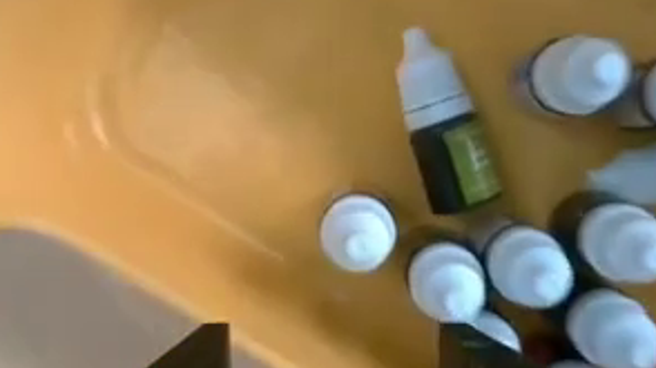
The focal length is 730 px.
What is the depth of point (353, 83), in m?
0.199
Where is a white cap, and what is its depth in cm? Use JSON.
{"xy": [614, 335], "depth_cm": 16.6}
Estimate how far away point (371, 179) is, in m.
0.203
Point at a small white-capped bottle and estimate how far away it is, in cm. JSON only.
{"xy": [576, 76], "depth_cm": 15.7}
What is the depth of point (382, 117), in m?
0.200
